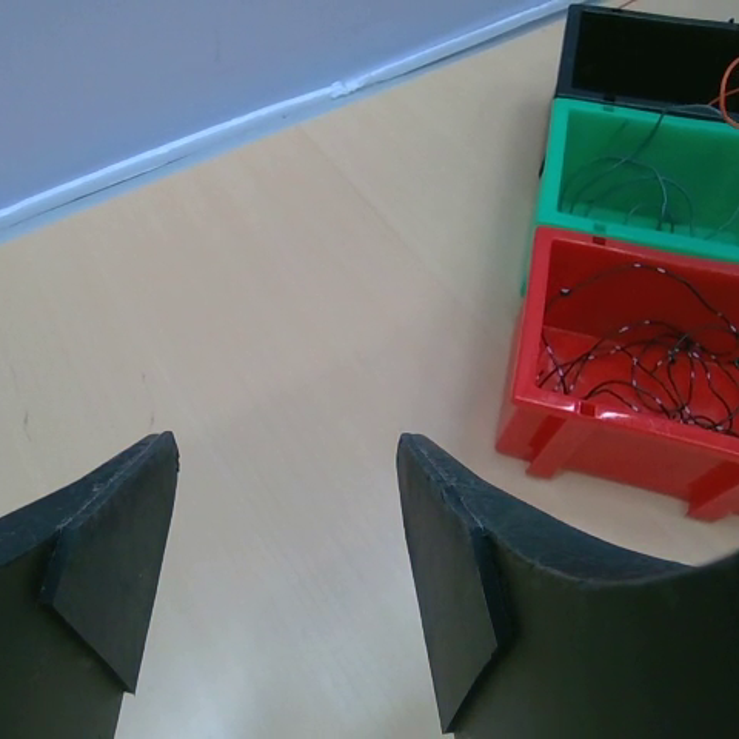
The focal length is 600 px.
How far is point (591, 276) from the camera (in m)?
0.351
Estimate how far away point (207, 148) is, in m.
0.509
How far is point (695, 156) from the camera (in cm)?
39.7
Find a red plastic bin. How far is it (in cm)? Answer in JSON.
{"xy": [724, 473], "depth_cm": 29.3}
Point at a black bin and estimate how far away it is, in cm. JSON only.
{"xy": [624, 57], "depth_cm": 47.0}
